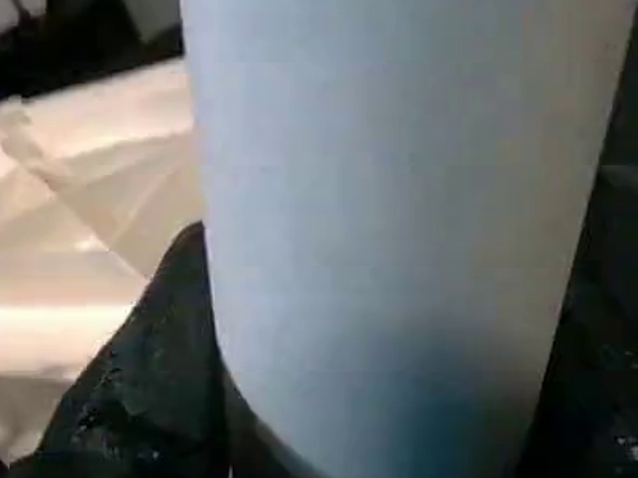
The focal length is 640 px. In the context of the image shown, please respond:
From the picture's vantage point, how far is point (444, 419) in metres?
0.06

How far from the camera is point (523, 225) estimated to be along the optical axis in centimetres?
5.5

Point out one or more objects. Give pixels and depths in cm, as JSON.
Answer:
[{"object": "leg", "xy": [415, 154], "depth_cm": 4.9}]

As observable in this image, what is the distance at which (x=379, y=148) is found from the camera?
4.9 cm

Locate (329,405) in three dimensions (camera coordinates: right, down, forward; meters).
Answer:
(0.001, 0.016, 0.063)

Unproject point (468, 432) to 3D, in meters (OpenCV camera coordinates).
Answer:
(0.016, 0.020, 0.066)

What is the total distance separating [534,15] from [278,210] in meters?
0.03

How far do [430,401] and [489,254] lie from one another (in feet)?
0.05

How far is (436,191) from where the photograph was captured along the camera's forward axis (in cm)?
5.1

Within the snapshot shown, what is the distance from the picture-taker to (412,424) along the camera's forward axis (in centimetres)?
6.3

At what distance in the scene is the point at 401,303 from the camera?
5.6 centimetres

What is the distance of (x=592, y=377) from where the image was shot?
68mm

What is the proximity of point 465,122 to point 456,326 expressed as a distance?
0.02 metres

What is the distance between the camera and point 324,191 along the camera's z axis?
0.171 ft
